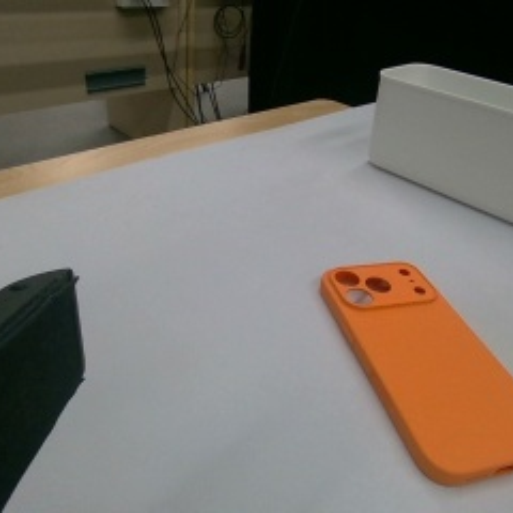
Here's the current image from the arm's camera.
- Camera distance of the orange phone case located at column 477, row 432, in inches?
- The orange phone case located at column 477, row 432 sits about 9 inches away.
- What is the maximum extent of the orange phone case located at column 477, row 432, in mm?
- It's 150 millimeters long.
